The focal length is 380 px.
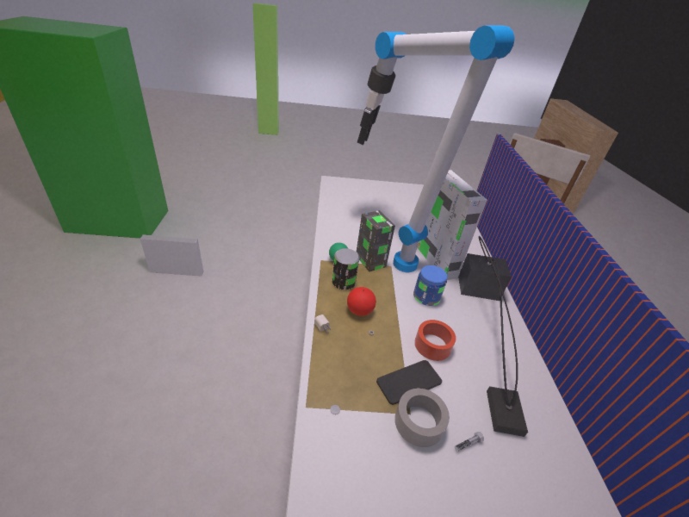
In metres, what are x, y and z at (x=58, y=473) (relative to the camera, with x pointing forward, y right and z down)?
(1.358, -1.031, 0.776)

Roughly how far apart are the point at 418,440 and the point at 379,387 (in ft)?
0.499

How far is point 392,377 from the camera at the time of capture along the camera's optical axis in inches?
35.97

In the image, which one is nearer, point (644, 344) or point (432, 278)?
point (644, 344)

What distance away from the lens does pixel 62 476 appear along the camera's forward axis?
1351 mm

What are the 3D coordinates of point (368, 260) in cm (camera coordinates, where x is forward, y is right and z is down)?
(121.7, 7.7, 0.7)

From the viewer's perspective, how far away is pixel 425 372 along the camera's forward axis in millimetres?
935

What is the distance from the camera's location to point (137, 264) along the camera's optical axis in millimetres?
2259

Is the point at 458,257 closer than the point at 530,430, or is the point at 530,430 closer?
the point at 530,430

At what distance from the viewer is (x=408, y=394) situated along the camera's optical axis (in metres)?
0.838

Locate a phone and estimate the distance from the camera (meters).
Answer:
[408,380], 0.912 meters

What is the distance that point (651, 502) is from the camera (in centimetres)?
77.7

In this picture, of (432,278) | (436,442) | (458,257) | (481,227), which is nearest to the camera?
(436,442)

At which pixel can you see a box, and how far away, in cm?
(452, 225), 114.4 cm

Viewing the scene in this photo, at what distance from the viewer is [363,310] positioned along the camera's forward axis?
1031 mm

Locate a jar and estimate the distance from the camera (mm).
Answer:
(430, 285), 1084 mm

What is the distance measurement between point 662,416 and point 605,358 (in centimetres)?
17.7

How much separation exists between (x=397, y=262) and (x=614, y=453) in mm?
731

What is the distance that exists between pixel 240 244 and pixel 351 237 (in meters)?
1.342

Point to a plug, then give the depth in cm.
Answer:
(322, 323), 100.1 cm

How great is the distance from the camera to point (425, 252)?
1310 millimetres
